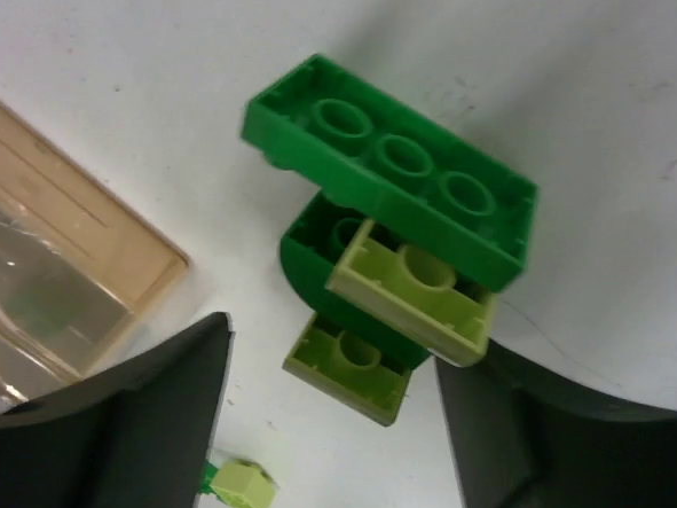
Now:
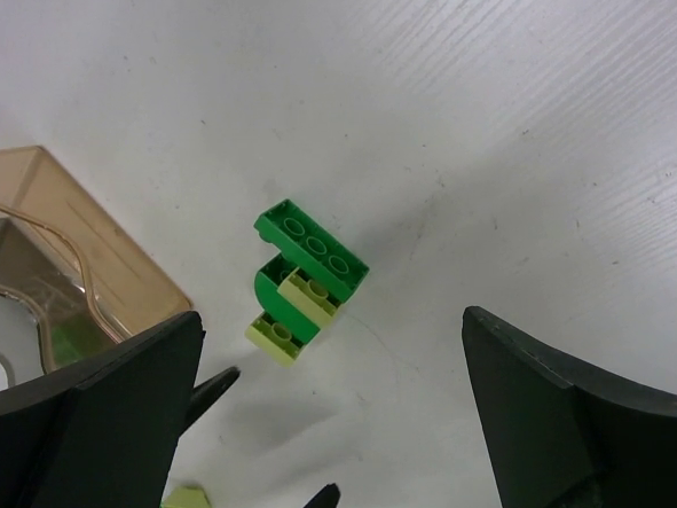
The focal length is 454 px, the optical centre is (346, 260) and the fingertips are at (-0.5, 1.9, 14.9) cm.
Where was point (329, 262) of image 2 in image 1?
[443, 191]
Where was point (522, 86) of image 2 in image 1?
out of view
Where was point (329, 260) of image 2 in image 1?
[443, 188]
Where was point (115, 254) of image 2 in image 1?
[53, 185]
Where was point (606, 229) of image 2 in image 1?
out of view
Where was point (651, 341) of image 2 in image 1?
out of view
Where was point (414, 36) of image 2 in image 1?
out of view
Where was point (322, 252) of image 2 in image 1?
[422, 171]
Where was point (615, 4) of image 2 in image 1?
out of view
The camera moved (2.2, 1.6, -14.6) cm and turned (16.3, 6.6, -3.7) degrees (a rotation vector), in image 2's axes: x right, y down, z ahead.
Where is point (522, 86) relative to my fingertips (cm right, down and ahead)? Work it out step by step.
In image 1: out of view, so can't triangulate
Depth by eye ≈ 20.2 cm
Right of the camera = (x - centre x) · depth / focal length = (522 - 346) · 20.2 / 454 = 7.8 cm
Down from the camera = (y - centre y) · depth / focal length = (86 - 260) · 20.2 / 454 = -7.7 cm
From the fingertips = (right, down, depth) - fingertips = (7.8, -7.7, 20.2) - (-0.5, 1.9, 14.9) = (8.3, -9.6, 5.3) cm
If I closed now, would that point be between the fingertips? no
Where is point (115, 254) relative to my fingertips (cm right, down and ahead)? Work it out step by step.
In image 1: (53, 185)
Lens distortion: small
Without the rotation = (53, 185) rotated by (-16.3, -6.6, 3.7) degrees = (-21, 292)
Parallax in x = -21 - 115 = -136 px
Pixels from centre = -21 - 346 = -367 px
Depth = (focal length · move right - pixels from centre · move ahead) / parallax = (454 · 2.2 - (-367) · (-14.6)) / (-136) = (998.8 - 5358.2) / (-136) = -4359.4 / (-136) = 32.1 cm
Right of the camera ≈ -16.5 cm
Down from the camera ≈ -0.5 cm
From the fingertips = (right, down, depth) - fingertips = (-16.5, -0.5, 32.1) - (-0.5, 1.9, 14.9) = (-16.0, -2.4, 17.2) cm
If I closed now, would that point be between the fingertips? no
